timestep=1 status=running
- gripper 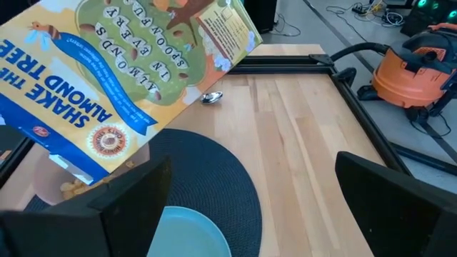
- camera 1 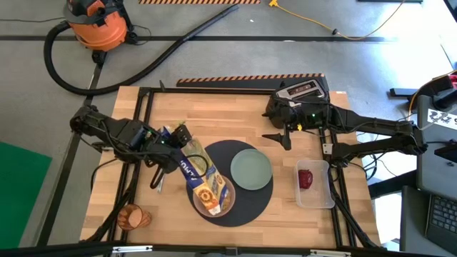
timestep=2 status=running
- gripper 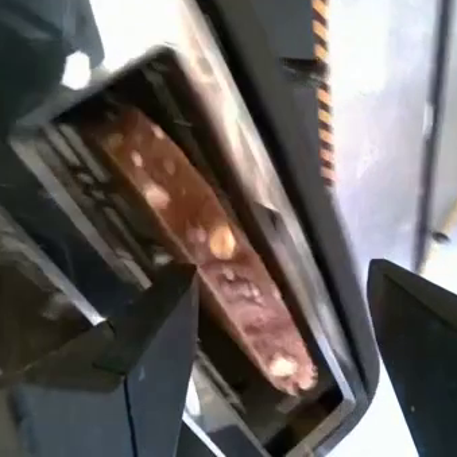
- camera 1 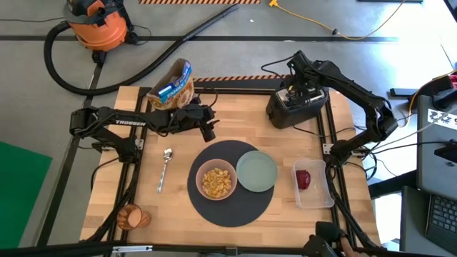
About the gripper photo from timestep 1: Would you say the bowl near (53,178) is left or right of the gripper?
Easy: left.
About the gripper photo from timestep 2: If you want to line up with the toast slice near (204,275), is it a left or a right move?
Left, no doubt.
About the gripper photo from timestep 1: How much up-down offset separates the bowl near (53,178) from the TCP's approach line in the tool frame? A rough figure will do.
Offset is 7 inches down.
